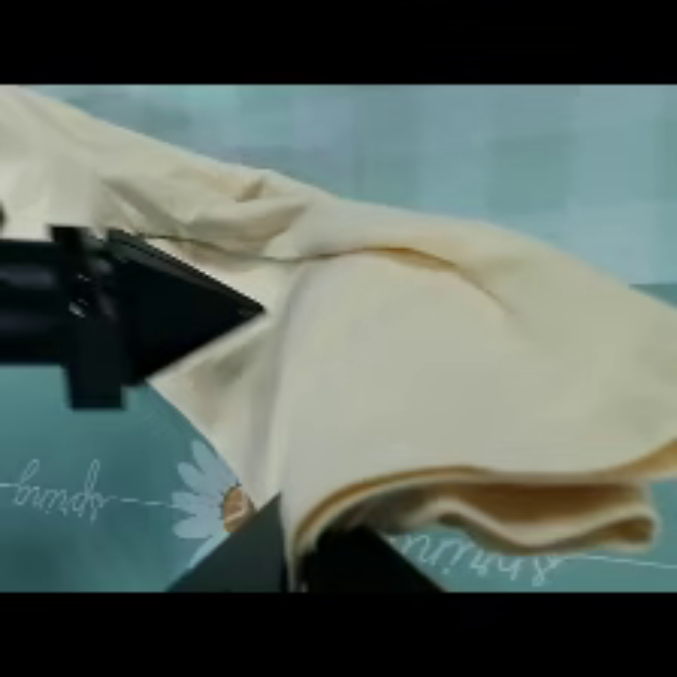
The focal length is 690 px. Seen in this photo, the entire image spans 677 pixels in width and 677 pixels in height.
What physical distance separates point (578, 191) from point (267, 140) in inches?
7.42

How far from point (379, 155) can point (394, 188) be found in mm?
22

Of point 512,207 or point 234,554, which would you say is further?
point 512,207

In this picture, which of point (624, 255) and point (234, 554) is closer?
point (234, 554)

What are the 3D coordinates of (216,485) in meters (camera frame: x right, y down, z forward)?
(-0.051, 0.072, 0.456)

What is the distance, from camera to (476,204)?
0.371 metres

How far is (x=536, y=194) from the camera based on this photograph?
1.167ft

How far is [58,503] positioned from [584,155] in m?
0.425

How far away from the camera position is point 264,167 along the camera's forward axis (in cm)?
43.3

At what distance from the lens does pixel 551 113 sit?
351mm

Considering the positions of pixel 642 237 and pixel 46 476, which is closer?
pixel 642 237

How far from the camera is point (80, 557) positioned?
51.8cm

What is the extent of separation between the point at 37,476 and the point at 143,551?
0.381 feet

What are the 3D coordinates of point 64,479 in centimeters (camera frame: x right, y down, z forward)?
(-17.3, 7.8, 52.5)

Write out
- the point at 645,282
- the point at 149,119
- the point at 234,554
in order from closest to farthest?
the point at 234,554 < the point at 645,282 < the point at 149,119

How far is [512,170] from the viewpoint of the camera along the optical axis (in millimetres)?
361

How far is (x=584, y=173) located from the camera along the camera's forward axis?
0.344 meters

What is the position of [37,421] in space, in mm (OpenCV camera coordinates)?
(-199, 35, 538)

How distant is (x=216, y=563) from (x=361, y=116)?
0.325 meters

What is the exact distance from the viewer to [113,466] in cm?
50.1

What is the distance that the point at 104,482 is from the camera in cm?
50.5

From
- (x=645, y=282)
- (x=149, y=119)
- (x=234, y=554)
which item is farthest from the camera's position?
(x=149, y=119)

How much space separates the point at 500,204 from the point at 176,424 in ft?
0.817
